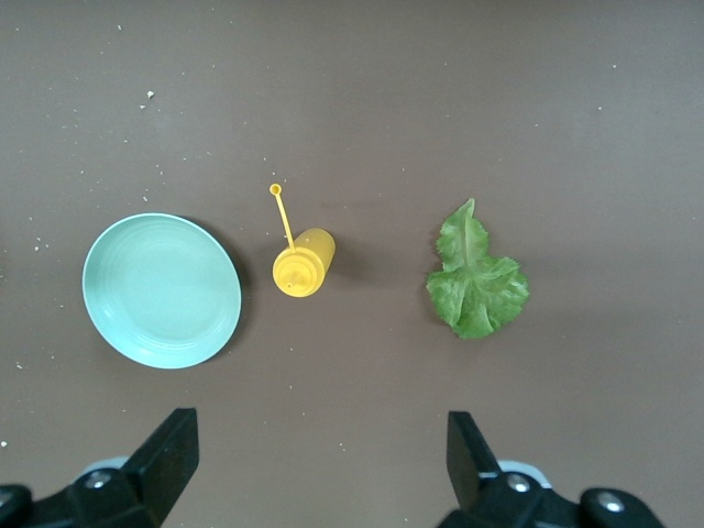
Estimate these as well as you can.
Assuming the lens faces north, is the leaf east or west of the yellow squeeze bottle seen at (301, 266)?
east
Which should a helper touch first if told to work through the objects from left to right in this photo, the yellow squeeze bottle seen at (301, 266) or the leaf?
the yellow squeeze bottle
